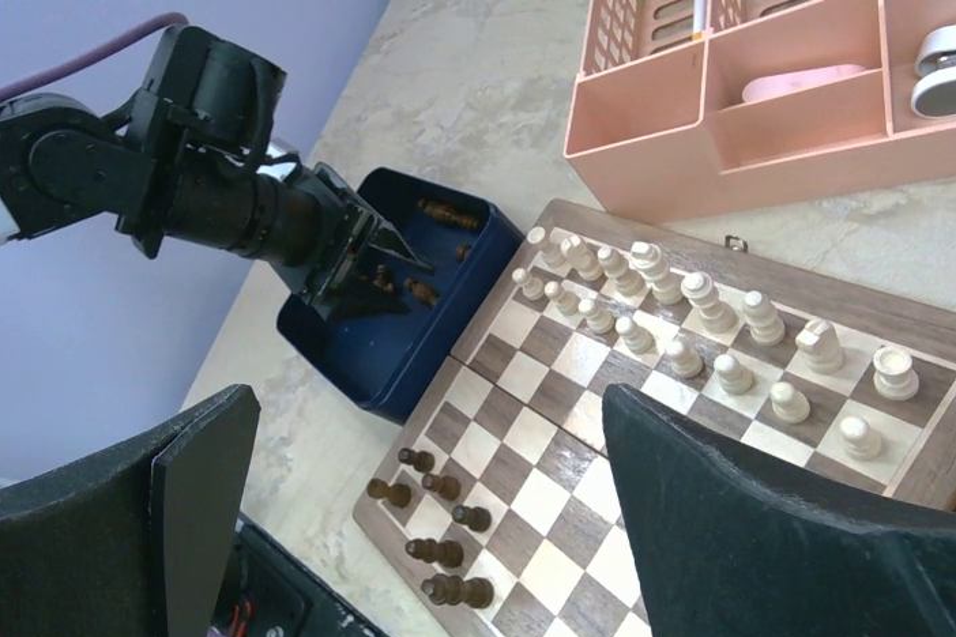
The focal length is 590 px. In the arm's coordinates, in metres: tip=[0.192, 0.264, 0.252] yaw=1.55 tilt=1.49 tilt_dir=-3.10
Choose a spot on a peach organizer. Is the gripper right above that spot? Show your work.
Peach organizer: at (677, 153)
Spot straight below the gripper: (697, 549)
Gap right in the picture ~ 0.053 m (as if seen from straight overhead; perspective puts the point's pixel left of the landing spot)
Gap up in the picture ~ 0.205 m
Picture right, in the arm's axes = (cos(yaw), sin(yaw)) = (cos(1.55), sin(1.55)) = (0.021, 1.000)
Picture up, in the arm's axes = (-sin(yaw), cos(yaw)) = (-1.000, 0.021)
Move = gap right * picture right + gap up * picture up = 0.053 * (0.021, 1.000) + 0.205 * (-1.000, 0.021) = (-0.204, 0.057) m
Goal = tip + move = (0.192, 0.264) + (-0.204, 0.057) = (-0.012, 0.321) m
Length of the move = sqrt((-0.204)**2 + 0.057**2) = 0.212 m
Lined up (within 0.02 m)? 0.212 >= 0.02, so no
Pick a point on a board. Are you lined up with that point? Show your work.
Board: at (505, 418)
Spot straight below the gripper: (697, 549)
Gap right in the picture ~ -0.102 m
Gap up in the picture ~ 0.098 m
Picture right, in the arm's axes = (cos(yaw), sin(yaw)) = (cos(1.55), sin(1.55)) = (0.021, 1.000)
Picture up, in the arm's axes = (-sin(yaw), cos(yaw)) = (-1.000, 0.021)
Move = gap right * picture right + gap up * picture up = -0.102 * (0.021, 1.000) + 0.098 * (-1.000, 0.021) = (-0.100, -0.100) m
Goal = tip + move = (0.192, 0.264) + (-0.100, -0.100) = (0.092, 0.164) m
Length of the move = sqrt((-0.100)**2 + (-0.100)**2) = 0.141 m
Lined up (within 0.02 m)? 0.141 >= 0.02, so no
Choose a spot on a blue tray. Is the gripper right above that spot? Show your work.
Blue tray: at (377, 354)
Spot straight below the gripper: (697, 549)
Gap right in the picture ~ -0.238 m
Gap up in the picture ~ 0.205 m
Picture right, in the arm's axes = (cos(yaw), sin(yaw)) = (cos(1.55), sin(1.55)) = (0.021, 1.000)
Picture up, in the arm's axes = (-sin(yaw), cos(yaw)) = (-1.000, 0.021)
Move = gap right * picture right + gap up * picture up = -0.238 * (0.021, 1.000) + 0.205 * (-1.000, 0.021) = (-0.210, -0.234) m
Goal = tip + move = (0.192, 0.264) + (-0.210, -0.234) = (-0.018, 0.030) m
Length of the move = sqrt((-0.210)**2 + (-0.234)**2) = 0.314 m
Lined up (within 0.02 m)? 0.314 >= 0.02, so no
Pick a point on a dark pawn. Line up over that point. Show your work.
Dark pawn: at (421, 462)
Spot straight below the gripper: (697, 549)
Gap right in the picture ~ -0.167 m
Gap up in the picture ~ 0.080 m
Picture right, in the arm's axes = (cos(yaw), sin(yaw)) = (cos(1.55), sin(1.55)) = (0.021, 1.000)
Picture up, in the arm's axes = (-sin(yaw), cos(yaw)) = (-1.000, 0.021)
Move = gap right * picture right + gap up * picture up = -0.167 * (0.021, 1.000) + 0.080 * (-1.000, 0.021) = (-0.084, -0.165) m
Goal = tip + move = (0.192, 0.264) + (-0.084, -0.165) = (0.108, 0.099) m
Length of the move = sqrt((-0.084)**2 + (-0.165)**2) = 0.185 m
Lined up already (within 0.02 m)? 0.185 >= 0.02, so no
